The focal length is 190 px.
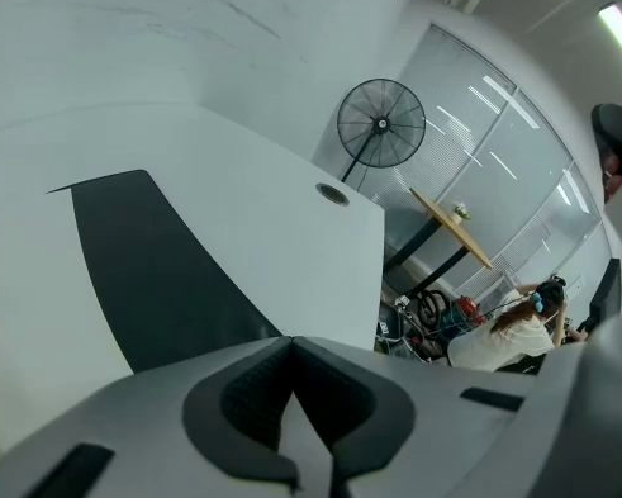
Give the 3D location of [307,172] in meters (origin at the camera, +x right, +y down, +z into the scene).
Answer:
(-0.006, -0.150, 0.362)

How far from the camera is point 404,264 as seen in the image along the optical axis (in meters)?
2.232

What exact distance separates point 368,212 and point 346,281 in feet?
0.725

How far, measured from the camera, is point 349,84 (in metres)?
1.259

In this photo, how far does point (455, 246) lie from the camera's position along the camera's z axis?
206.2cm

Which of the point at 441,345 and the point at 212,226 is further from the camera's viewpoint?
the point at 441,345

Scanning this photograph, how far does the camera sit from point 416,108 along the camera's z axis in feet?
4.229

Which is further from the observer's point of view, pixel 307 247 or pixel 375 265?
pixel 375 265

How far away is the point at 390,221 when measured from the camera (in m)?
2.273

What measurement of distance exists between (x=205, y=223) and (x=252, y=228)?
44 mm

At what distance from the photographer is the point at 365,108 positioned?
142.3cm

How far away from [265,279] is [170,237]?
0.080 m

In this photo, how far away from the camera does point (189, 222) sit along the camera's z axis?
0.141 m

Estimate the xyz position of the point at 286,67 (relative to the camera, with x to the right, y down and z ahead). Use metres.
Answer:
(-0.080, -0.762, 0.618)

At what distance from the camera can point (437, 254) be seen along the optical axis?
2196 mm

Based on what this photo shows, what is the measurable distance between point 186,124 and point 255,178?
0.211 metres

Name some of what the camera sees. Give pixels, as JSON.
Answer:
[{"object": "black panel", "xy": [162, 276]}]

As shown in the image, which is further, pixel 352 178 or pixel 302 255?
pixel 352 178
